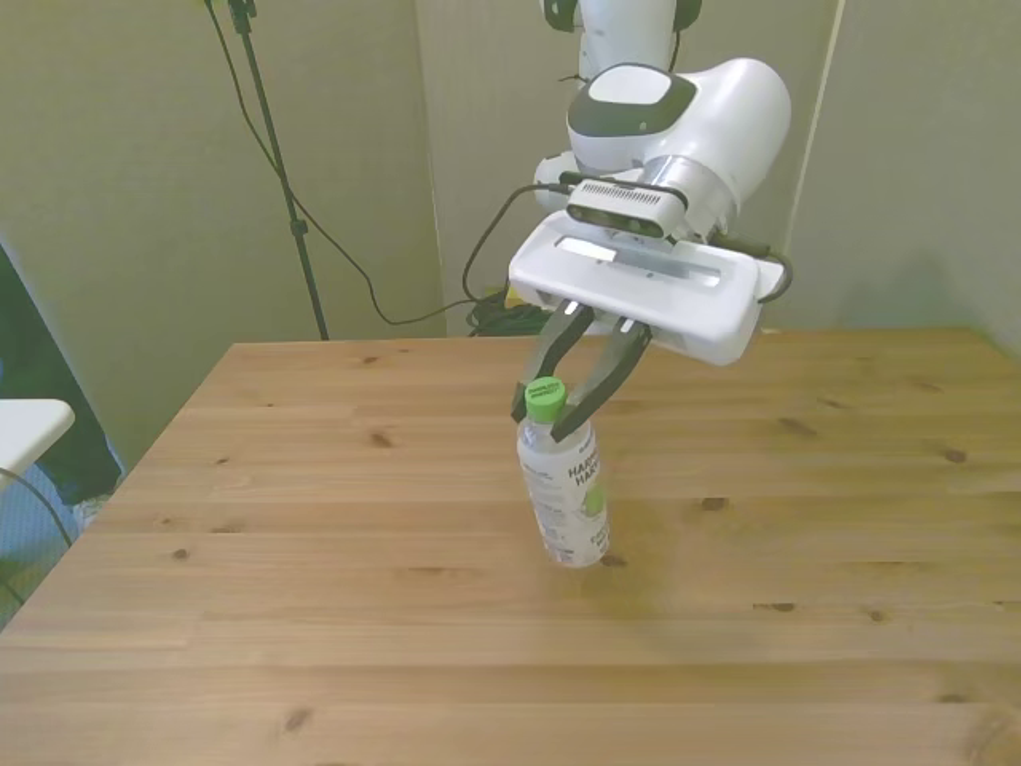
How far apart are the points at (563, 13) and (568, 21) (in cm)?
1.4
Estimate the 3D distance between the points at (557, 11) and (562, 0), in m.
0.018
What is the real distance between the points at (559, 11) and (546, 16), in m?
0.027
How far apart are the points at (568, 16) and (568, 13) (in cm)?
0.6
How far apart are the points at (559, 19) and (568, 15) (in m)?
0.017
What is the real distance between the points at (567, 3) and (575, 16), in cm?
2.3
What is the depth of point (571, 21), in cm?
81.1
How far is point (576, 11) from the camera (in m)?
0.797
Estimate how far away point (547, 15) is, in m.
0.815
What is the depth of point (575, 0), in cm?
78.6
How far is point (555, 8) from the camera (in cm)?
79.9
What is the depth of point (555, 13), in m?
0.804
